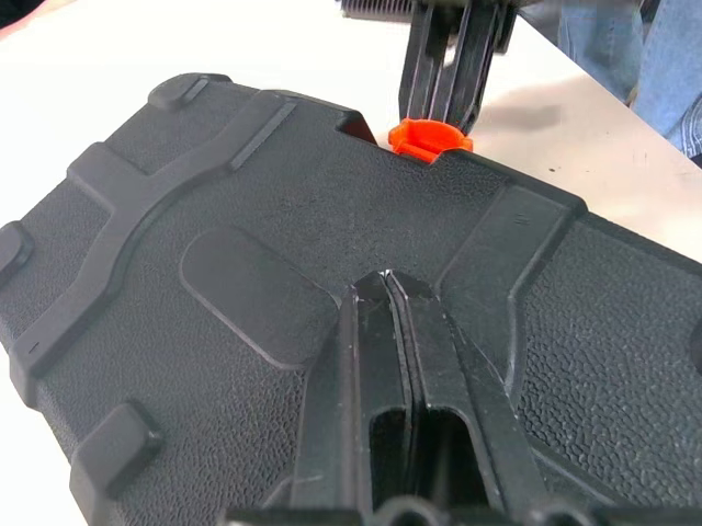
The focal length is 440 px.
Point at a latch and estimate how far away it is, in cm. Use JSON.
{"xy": [429, 137], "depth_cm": 13.7}
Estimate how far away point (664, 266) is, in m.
0.098
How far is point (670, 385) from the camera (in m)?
0.085
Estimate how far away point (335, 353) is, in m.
0.070
